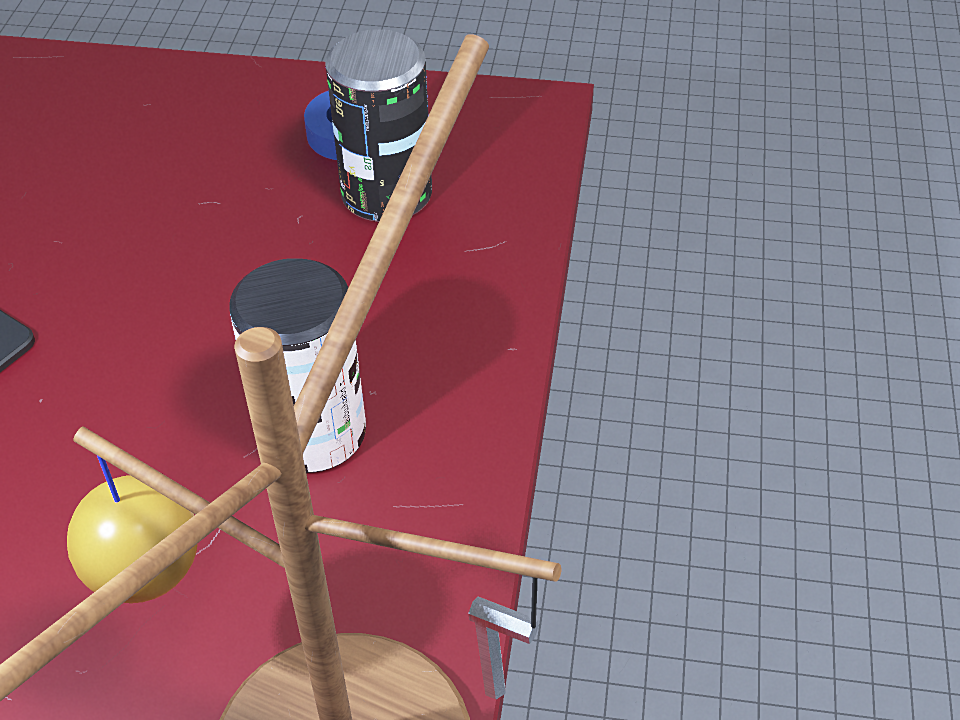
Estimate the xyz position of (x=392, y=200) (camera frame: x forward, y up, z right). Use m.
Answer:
(0.497, 0.061, -0.033)

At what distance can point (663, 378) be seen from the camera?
1.690 m

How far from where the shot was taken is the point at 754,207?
1.906m

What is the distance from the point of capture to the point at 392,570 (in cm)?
73.7

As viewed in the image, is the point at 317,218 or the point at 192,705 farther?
the point at 317,218

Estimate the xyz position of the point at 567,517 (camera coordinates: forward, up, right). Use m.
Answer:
(1.548, -0.187, 0.104)

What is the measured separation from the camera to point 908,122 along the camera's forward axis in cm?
203.2

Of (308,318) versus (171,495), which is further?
(308,318)

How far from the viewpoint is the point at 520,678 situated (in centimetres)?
141.0

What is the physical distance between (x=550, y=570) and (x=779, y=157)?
1.641m

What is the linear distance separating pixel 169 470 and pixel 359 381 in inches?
5.14

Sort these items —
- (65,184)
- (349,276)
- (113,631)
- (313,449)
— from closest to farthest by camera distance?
(113,631) < (313,449) < (349,276) < (65,184)

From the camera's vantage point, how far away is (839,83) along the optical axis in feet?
6.889

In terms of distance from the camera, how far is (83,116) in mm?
1013

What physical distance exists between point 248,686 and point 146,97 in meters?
0.536

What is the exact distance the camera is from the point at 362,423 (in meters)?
0.785

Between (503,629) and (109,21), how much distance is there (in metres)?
1.992
